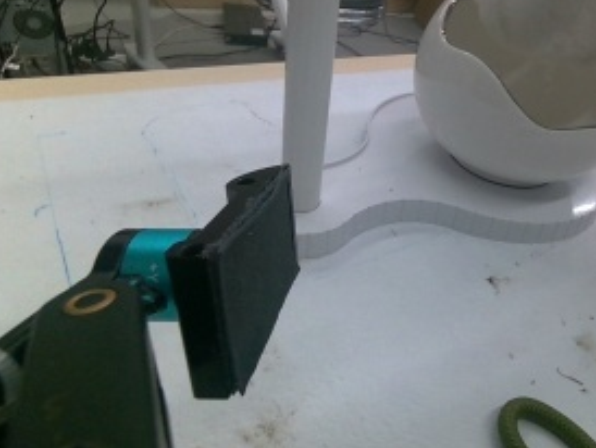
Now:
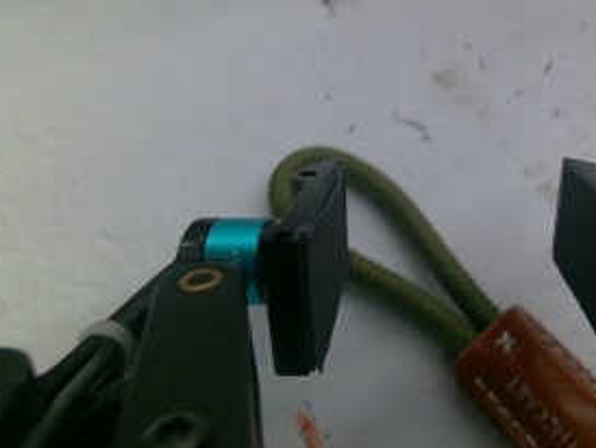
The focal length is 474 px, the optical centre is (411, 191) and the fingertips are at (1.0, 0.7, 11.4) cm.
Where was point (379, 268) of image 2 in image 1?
out of view
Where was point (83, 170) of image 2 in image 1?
[367, 408]
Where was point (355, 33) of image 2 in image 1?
[516, 306]
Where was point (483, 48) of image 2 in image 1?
out of view
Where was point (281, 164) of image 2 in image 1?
[503, 409]
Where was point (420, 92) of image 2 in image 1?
[570, 354]
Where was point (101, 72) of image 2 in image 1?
[360, 331]
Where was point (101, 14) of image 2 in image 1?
[351, 287]
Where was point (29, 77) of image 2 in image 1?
[318, 333]
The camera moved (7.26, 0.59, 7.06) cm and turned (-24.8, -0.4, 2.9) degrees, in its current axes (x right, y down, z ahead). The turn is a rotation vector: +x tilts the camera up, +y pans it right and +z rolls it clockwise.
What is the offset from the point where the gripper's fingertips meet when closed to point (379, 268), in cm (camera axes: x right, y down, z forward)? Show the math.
Same point in image 1: out of view, so can't triangulate
Depth ≈ 11.8 cm
Right of the camera = (x - centre x) × depth / focal length = (379 - 411) × 11.8 / 474 = -0.8 cm
Down from the camera = (y - centre y) × depth / focal length = (268 - 191) × 11.8 / 474 = 1.9 cm
Offset = (right, down, depth) - fingertips = (-0.8, 1.9, 11.8) - (1.0, 0.7, 11.4) = (-1.8, 1.2, 0.4) cm
Would closing now pinch that exact spot? maybe
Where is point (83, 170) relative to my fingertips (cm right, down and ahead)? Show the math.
Same point in image 1: (367, 408)
Lens distortion: small
Without the rotation = (367, 408) rotated by (24.8, 0.4, -2.9) degrees = (379, 191)
Shift in x = 379 - 83 = 296 px
Pixels from centre = 379 - 411 = -32 px
Depth = (focal length × move right - pixels from centre × move ahead) / shift = (474 × 7.26 - (-32) × 7.06) / 296 = (3441.24 - (-225.92)) / 296 = 3667.16 / 296 = 12.4 cm
Right of the camera = (x - centre x) × depth / focal length = (83 - 411) × 12.4 / 474 = -8.6 cm
Down from the camera = (y - centre y) × depth / focal length = (170 - 191) × 12.4 / 474 = -0.5 cm
Offset = (right, down, depth) - fingertips = (-8.6, -0.5, 12.4) - (1.0, 0.7, 11.4) = (-9.6, -1.2, 1.0) cm
Would closing now pinch that exact spot? no
